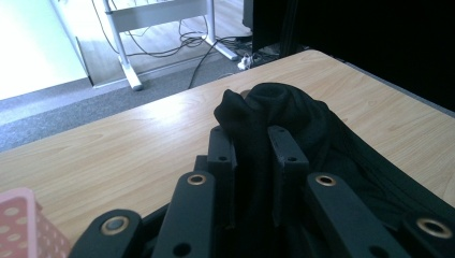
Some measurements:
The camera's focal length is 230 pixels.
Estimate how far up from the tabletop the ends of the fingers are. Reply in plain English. The tips are 17.4 cm up.
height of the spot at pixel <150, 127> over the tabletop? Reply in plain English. Its height is 0.0 cm.
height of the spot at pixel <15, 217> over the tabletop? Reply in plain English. Its height is 6.1 cm.
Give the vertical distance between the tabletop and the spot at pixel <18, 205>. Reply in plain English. Its height is 7.3 cm.
